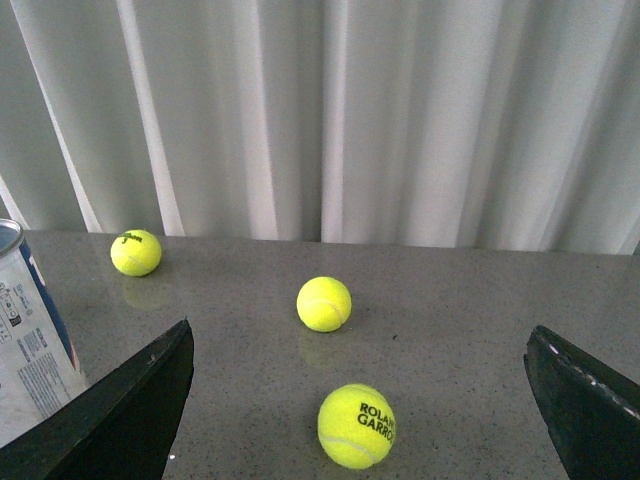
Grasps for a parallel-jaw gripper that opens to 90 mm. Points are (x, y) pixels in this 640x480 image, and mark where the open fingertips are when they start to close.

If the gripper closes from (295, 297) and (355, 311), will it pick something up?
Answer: Yes

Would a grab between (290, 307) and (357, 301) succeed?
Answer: Yes

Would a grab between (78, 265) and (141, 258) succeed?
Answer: No

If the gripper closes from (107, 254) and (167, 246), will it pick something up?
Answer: Yes

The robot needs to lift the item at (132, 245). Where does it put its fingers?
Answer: [[105, 260], [166, 251]]

